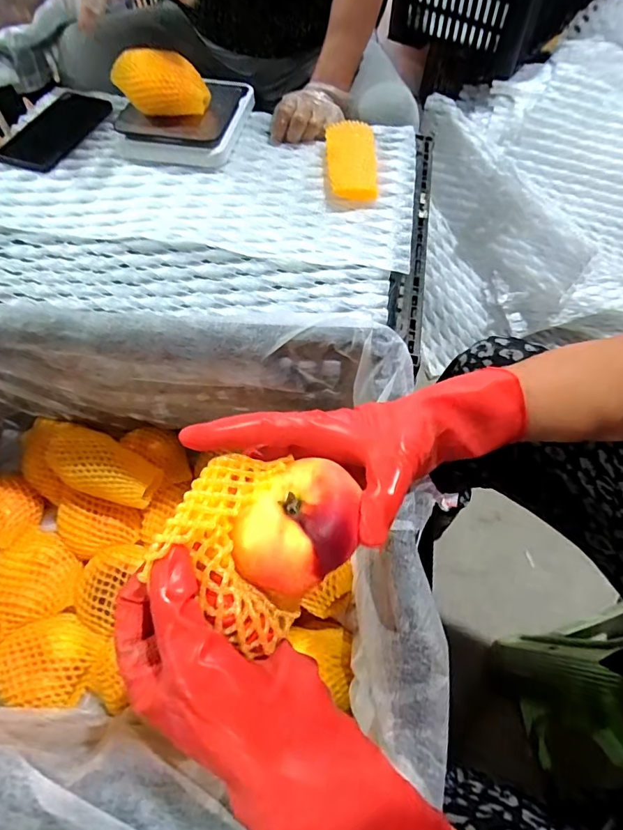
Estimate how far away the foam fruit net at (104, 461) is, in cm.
50.7
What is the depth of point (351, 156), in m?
0.57
